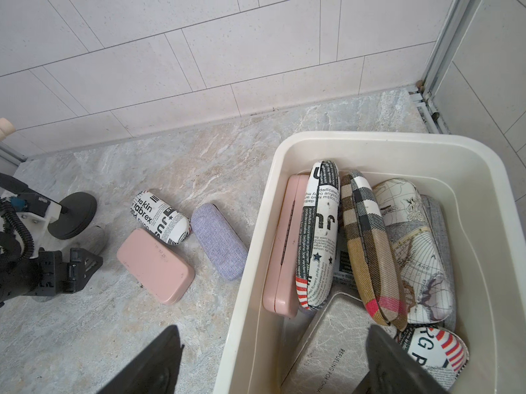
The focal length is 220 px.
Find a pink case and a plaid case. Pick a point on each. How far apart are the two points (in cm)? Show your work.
Pink case: at (160, 270), depth ≈ 40.1 cm
Plaid case: at (375, 268), depth ≈ 19.8 cm
Gap in the image plane ≈ 29.7 cm
Depth gap = 40.1 - 19.8 = 20.3 cm
Distance = sqrt(gap in the image plane^2 + depth gap^2) = sqrt(29.7^2 + 20.3^2) = 36.0 cm
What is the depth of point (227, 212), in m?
0.47
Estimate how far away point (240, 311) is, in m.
0.20
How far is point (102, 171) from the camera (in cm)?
59.8
